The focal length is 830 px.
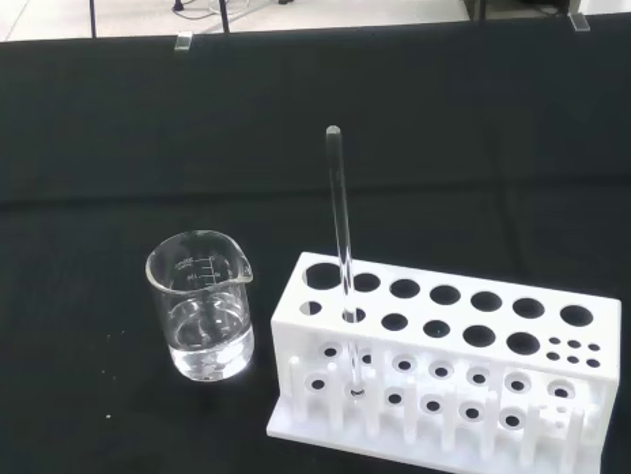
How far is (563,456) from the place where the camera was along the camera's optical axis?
54.7cm

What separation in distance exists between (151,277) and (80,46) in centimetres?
56.3

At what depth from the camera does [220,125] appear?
2.953 ft

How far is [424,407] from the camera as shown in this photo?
59.4cm

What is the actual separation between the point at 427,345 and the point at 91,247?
36.2 cm

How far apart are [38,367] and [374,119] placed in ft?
1.40

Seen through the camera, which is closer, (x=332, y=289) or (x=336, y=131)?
(x=336, y=131)

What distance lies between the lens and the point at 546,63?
960 mm

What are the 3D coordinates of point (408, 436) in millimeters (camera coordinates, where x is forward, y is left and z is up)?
(572, -64, -137)

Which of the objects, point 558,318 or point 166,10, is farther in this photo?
point 166,10

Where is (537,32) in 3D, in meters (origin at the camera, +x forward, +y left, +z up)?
(1.016, -0.276, 0.255)

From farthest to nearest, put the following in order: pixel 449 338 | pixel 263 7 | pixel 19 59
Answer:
1. pixel 263 7
2. pixel 19 59
3. pixel 449 338

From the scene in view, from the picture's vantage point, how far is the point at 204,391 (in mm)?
633

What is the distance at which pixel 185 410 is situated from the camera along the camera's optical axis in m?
0.62

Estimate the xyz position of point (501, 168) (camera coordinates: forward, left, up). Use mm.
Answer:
(814, -184, 68)

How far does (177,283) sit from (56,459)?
0.15 m

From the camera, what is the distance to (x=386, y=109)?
35.66 inches

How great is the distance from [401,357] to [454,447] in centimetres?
7.3

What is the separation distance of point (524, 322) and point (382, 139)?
1.193 ft

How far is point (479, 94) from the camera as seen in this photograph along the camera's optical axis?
0.92 metres

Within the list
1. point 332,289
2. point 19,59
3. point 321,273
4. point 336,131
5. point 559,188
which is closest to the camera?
point 336,131

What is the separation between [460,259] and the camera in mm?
721
